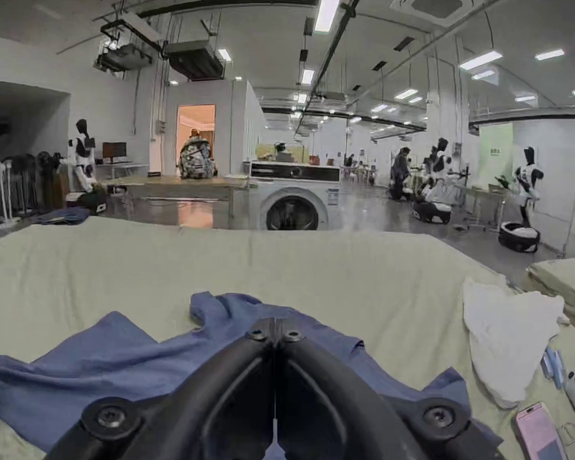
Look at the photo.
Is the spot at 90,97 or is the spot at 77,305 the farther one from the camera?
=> The spot at 90,97 is more distant.
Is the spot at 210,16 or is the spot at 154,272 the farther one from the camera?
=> The spot at 210,16 is more distant.
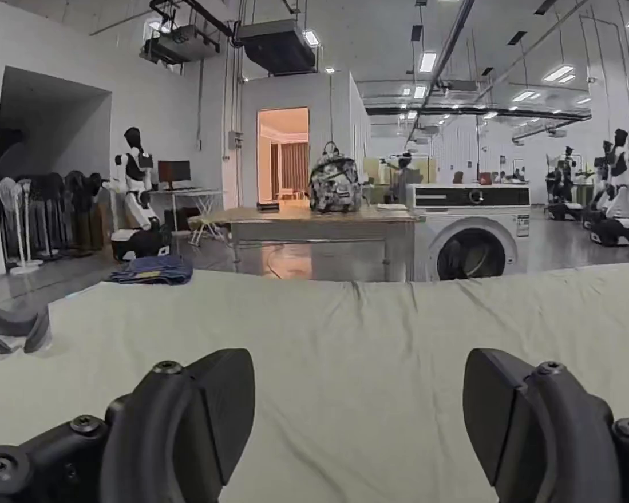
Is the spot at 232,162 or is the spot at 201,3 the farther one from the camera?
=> The spot at 232,162 is more distant.
